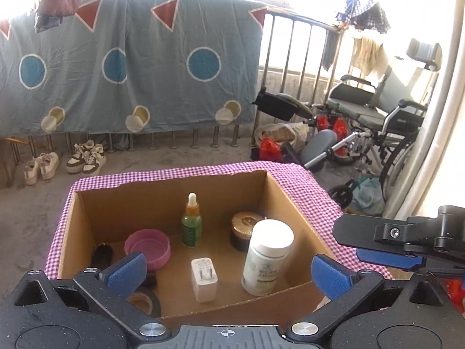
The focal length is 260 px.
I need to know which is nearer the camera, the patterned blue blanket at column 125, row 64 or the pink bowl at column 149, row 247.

pink bowl

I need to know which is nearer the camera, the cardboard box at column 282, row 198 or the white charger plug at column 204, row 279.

white charger plug

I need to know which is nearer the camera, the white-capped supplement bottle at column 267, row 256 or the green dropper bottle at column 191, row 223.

white-capped supplement bottle

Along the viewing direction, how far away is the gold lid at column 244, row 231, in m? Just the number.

0.380

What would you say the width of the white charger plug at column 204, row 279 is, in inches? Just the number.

1.3

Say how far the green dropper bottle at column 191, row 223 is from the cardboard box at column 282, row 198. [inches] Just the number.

5.3

